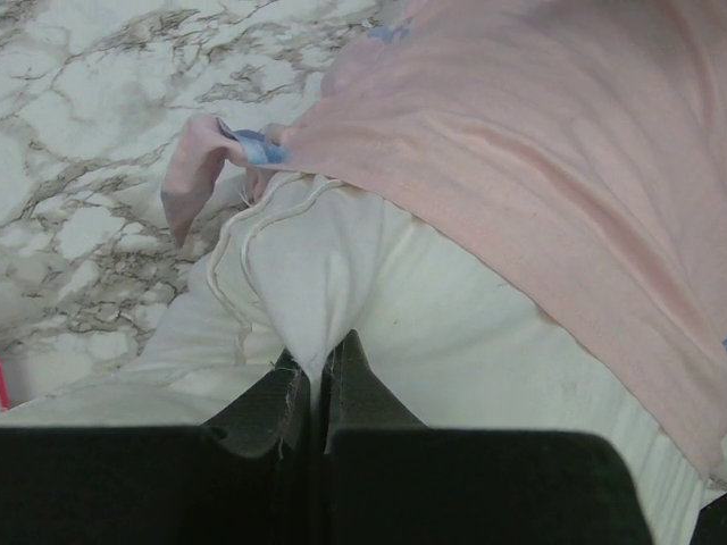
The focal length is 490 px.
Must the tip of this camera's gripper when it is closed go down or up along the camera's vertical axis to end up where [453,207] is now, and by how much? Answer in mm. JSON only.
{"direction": "up", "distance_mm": 44}

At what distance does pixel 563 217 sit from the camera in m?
0.188

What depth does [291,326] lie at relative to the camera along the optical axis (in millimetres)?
136

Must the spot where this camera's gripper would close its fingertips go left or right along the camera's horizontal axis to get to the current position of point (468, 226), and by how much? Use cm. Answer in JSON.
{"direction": "right", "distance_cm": 4.8}

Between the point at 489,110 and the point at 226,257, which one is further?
the point at 489,110

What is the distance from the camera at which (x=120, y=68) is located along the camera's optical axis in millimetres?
463

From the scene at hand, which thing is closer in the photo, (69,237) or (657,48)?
(657,48)

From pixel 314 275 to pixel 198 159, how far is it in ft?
0.482

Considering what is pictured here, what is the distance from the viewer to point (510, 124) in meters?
0.195

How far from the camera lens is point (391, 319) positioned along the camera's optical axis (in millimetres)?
160

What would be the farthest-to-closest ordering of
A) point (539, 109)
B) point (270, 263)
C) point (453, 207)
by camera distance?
point (539, 109) → point (453, 207) → point (270, 263)

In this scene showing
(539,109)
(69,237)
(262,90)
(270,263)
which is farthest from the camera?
(262,90)

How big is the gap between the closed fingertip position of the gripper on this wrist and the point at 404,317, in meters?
0.028

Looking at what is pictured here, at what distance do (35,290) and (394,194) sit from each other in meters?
0.372

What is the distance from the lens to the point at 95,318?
0.407 meters

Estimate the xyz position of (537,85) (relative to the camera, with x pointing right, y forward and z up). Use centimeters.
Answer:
(7.3, 20.8, 7.9)

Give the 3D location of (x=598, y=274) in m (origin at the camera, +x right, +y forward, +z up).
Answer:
(0.090, 0.189, -0.001)

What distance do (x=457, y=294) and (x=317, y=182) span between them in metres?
0.065

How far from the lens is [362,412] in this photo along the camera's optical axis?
8.4 centimetres

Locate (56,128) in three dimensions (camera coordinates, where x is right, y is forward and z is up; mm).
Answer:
(-281, 441, 131)

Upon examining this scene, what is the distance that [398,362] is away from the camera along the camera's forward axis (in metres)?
0.157

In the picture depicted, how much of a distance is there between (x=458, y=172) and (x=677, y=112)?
117 mm

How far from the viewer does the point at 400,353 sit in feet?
0.519

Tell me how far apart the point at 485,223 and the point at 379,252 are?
4.2 centimetres

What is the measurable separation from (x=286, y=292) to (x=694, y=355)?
0.568 feet

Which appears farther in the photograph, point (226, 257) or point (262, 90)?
point (262, 90)

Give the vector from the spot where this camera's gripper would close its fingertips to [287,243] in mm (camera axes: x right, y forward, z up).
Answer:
(-14, 11, 30)
